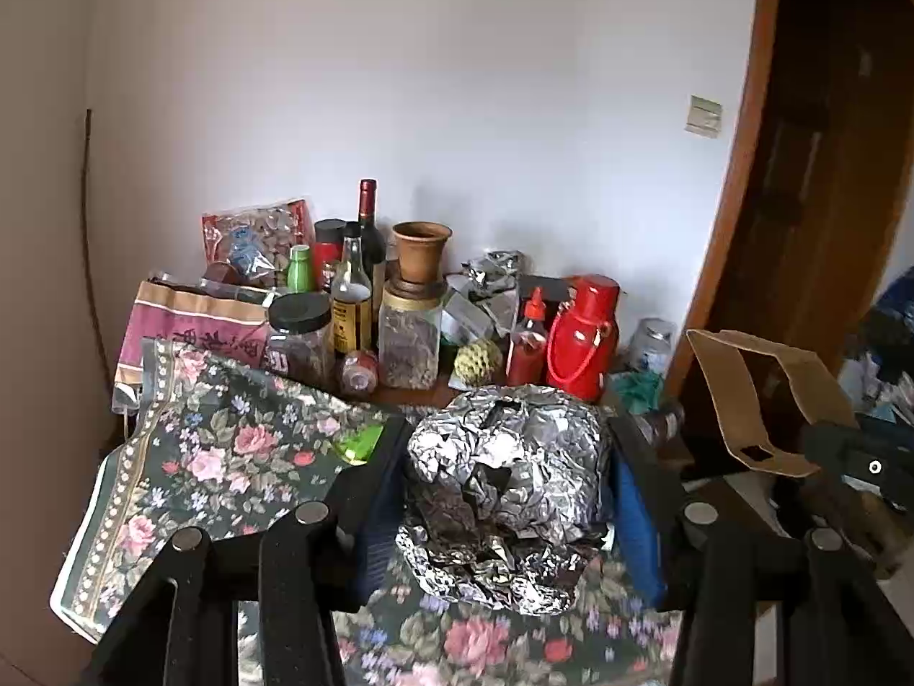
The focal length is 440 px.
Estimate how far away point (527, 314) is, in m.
0.672
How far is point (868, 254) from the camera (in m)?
1.181
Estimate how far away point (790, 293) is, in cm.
153.9
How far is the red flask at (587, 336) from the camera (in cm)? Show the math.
Actual size ~ 10.2 cm
Edge pixels: (552, 325), (616, 345)
Apparent size = sqrt((616 - 552)**2 + (345 - 325)**2) = 67 px
Distance = focal length * actual size / apparent size = 440 * 10.2 / 67 = 67.0 cm
